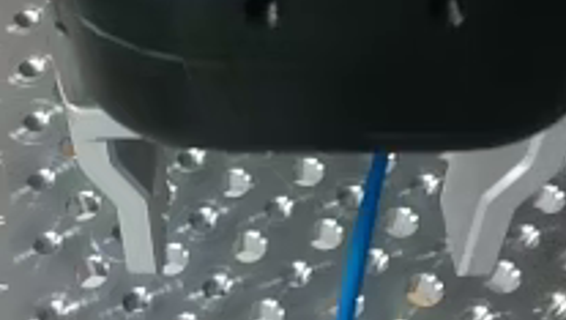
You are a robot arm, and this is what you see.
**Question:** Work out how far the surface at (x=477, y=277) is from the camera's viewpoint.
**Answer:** The depth is 209 millimeters.

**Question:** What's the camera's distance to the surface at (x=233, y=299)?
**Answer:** Somewhere near 202 millimeters.

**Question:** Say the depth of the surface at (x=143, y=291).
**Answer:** Around 202 millimeters.

